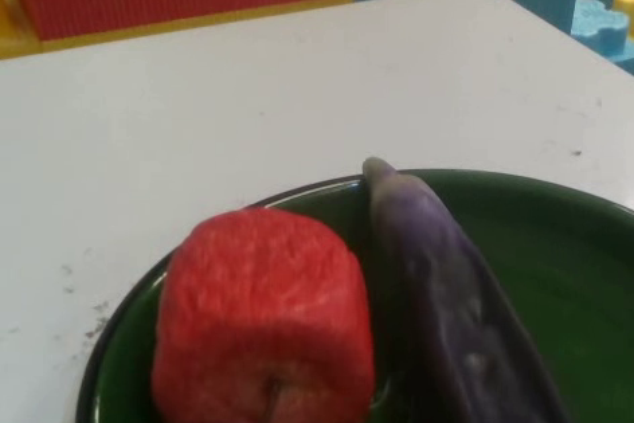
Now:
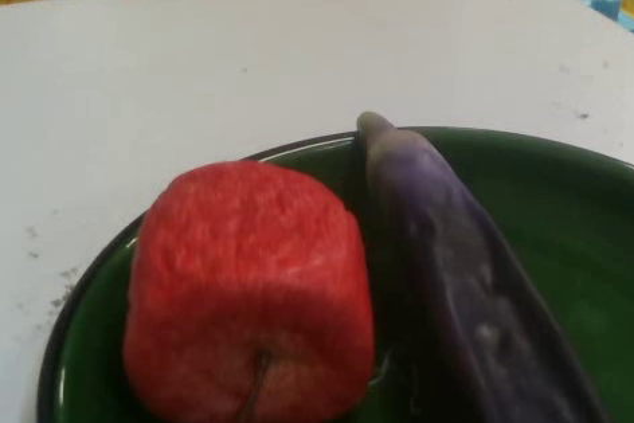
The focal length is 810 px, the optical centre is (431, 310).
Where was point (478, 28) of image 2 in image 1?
[480, 70]
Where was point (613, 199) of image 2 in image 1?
[597, 235]
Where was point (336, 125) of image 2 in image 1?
[342, 169]
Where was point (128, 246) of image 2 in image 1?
[155, 284]
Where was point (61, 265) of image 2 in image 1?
[94, 299]
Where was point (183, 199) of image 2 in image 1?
[204, 245]
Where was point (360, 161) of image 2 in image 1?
[365, 202]
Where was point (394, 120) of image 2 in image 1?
[395, 164]
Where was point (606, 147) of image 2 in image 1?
[597, 183]
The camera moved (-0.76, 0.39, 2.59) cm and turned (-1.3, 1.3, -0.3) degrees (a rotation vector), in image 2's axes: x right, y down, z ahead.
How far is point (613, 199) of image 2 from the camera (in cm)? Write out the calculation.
In image 1: (597, 235)
Lens distortion: small
Without the rotation = (597, 235) rotated by (1.3, -1.3, 0.3) degrees = (579, 218)
Disparity in x = 579 - 613 = -34 px
Pixels from centre = 579 - 431 = 148 px
Depth = (focal length · move right - pixels from centre · move ahead) / disparity = (810 · (-0.76) - 148 · 2.59) / (-34) = (-615.6 - 383.32) / (-34) = -998.92 / (-34) = 29.4 cm
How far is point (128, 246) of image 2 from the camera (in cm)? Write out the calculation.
In image 1: (155, 284)
Lens distortion: small
Without the rotation = (155, 284) rotated by (1.3, -1.3, 0.3) degrees = (134, 264)
Disparity in y = 264 - 246 = 18 px
Pixels from centre = 264 - 310 = -46 px
Depth = (focal length · move down - pixels from centre · move ahead) / disparity = (810 · 0.39 - (-46) · 2.59) / 18 = (315.9 - (-119.14)) / 18 = 435.04 / 18 = 24.2 cm
